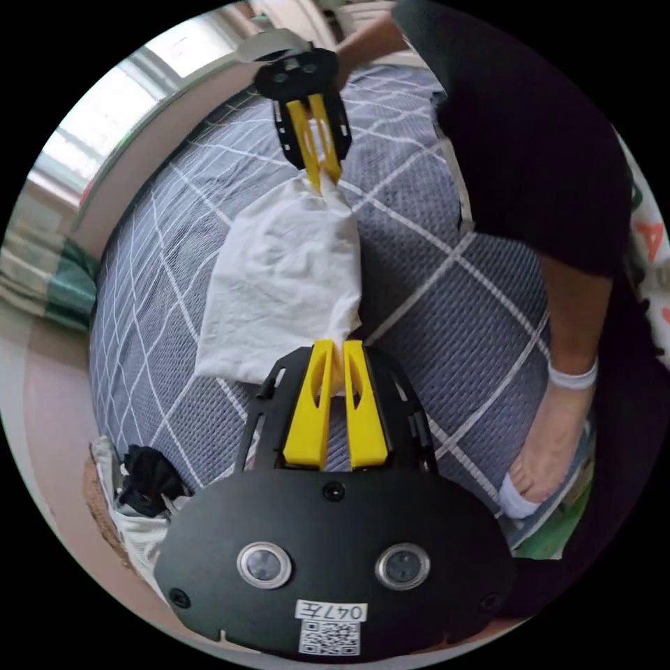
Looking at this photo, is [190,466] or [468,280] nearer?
[468,280]

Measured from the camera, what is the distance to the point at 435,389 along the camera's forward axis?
0.732ft

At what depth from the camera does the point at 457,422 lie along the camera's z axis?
8.22 inches

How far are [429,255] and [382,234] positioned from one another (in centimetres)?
7.6

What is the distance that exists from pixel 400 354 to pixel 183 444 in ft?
1.475

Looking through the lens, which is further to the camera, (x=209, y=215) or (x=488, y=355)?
(x=209, y=215)

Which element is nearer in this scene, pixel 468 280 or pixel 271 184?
pixel 468 280

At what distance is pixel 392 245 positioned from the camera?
0.259 metres

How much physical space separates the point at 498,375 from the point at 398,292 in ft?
0.581

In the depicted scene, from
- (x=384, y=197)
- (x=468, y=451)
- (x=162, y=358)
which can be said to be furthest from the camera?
(x=162, y=358)

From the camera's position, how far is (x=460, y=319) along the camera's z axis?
227mm

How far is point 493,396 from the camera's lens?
205 mm

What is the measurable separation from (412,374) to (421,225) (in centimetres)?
21.8

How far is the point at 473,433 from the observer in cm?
20.1

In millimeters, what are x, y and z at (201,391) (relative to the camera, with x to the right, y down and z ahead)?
(-250, 92, 301)

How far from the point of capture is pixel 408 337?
238 millimetres

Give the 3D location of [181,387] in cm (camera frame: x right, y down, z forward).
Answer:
(-31.7, 9.4, 31.4)

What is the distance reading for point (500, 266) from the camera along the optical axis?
0.216 m

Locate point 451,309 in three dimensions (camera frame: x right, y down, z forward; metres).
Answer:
(0.150, -0.042, 0.232)

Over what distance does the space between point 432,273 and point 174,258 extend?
1.925 feet

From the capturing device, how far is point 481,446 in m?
0.195

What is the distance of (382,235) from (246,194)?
357mm

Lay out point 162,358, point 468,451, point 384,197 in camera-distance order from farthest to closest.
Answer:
point 162,358 > point 384,197 > point 468,451
